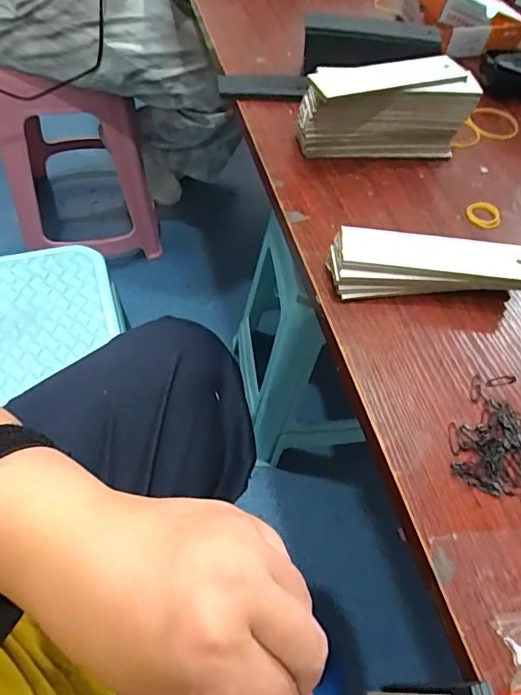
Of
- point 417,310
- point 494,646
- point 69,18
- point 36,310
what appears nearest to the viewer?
point 494,646

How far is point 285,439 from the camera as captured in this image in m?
0.937

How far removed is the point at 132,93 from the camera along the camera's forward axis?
923 millimetres

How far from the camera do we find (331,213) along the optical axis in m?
0.368

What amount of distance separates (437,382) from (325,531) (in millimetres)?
768

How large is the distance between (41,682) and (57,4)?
923 millimetres

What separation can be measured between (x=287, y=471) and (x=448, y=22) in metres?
0.795

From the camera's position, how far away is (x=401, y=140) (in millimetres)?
405

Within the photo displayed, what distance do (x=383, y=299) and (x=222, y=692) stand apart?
231 mm

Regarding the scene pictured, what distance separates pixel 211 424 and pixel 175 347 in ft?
0.234

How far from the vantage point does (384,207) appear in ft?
1.245

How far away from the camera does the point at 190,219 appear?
1352 mm

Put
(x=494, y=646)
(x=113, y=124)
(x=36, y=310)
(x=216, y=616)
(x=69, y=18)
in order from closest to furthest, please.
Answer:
(x=216, y=616) → (x=494, y=646) → (x=36, y=310) → (x=69, y=18) → (x=113, y=124)

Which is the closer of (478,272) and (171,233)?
(478,272)

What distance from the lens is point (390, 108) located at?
0.384 m

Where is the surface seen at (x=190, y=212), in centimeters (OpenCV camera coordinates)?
(-18.8, -36.2, 133.8)

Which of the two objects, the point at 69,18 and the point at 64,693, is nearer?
the point at 64,693

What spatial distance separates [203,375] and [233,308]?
0.877 m

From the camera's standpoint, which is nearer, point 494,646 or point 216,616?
point 216,616

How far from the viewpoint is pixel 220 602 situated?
173mm

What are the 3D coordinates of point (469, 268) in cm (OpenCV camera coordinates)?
(13.1, -5.0, 31.2)

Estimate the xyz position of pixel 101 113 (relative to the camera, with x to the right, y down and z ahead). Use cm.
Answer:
(-31.8, -46.7, 99.4)

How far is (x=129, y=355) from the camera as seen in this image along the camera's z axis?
1.354 ft
